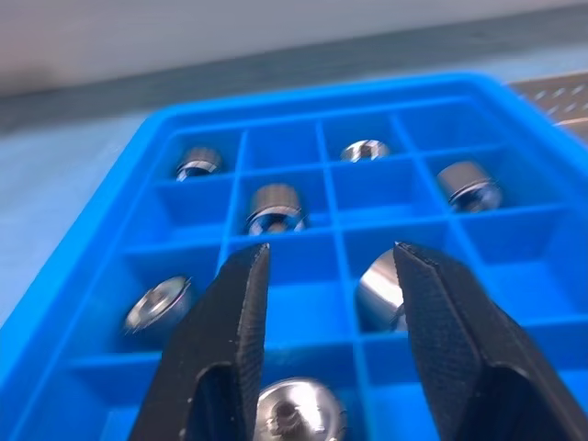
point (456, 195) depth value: 0.188 metres.
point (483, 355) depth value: 0.060 metres.
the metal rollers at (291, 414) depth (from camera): 0.114 metres.
